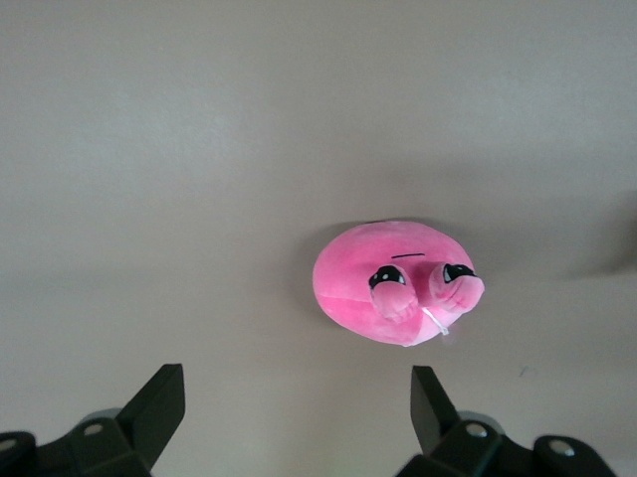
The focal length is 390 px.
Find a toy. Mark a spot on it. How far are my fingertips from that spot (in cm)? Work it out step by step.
Where the fingertips would meet: at (297, 388), depth ≈ 16.4 cm
Toy: at (394, 282), depth ≈ 35.4 cm
Forward = object depth − fingertip depth = 35.4 − 16.4 = 19.0 cm
Right of the fingertips ≈ 7.7 cm
Down from the fingertips ≈ -2.6 cm
Total distance = √(forward² + right² + down²) = √(19.0² + 7.7² + (-2.6)²) = 20.7 cm
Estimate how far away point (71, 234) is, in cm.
52.6
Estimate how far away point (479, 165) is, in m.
0.51
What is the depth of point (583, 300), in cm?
56.4
